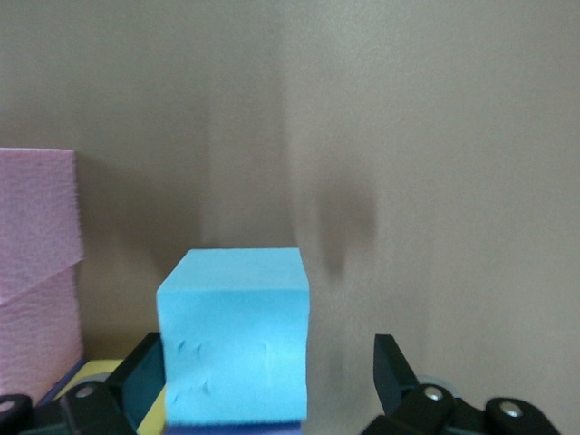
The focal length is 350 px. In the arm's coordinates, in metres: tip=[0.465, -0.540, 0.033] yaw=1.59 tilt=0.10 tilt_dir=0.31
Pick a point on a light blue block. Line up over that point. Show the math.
Light blue block: at (234, 305)
Going straight down, the gripper lands at: (270, 354)
Gap right in the image ≈ -0.011 m
Gap up in the image ≈ 0.035 m
Image right, in the arm's axes = (cos(yaw), sin(yaw)) = (cos(1.59), sin(1.59)) = (-0.019, 1.000)
Image up, in the arm's axes = (-sin(yaw), cos(yaw)) = (-1.000, -0.019)
Move = gap right × image right + gap up × image up = -0.011 × (-0.019, 1.000) + 0.035 × (-1.000, -0.019) = (-0.035, -0.012) m
Goal = tip + move = (0.465, -0.540) + (-0.035, -0.012) = (0.430, -0.552) m
Length of the move = √((-0.035)² + (-0.012)²) = 0.037 m
Lined up to begin with (within 0.02 m)? 0.037 ≥ 0.02, so no
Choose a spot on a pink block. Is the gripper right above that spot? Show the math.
Pink block: at (41, 346)
Going straight down, the gripper lands at: (270, 354)
Gap right in the image ≈ -0.111 m
Gap up in the image ≈ 0.003 m
Image right, in the arm's axes = (cos(yaw), sin(yaw)) = (cos(1.59), sin(1.59)) = (-0.019, 1.000)
Image up, in the arm's axes = (-sin(yaw), cos(yaw)) = (-1.000, -0.019)
Move = gap right × image right + gap up × image up = -0.111 × (-0.019, 1.000) + 0.003 × (-1.000, -0.019) = (-0.001, -0.111) m
Goal = tip + move = (0.465, -0.540) + (-0.001, -0.111) = (0.464, -0.651) m
Length of the move = √((-0.001)² + (-0.111)²) = 0.111 m
Lined up (within 0.02 m)? 0.111 ≥ 0.02, so no
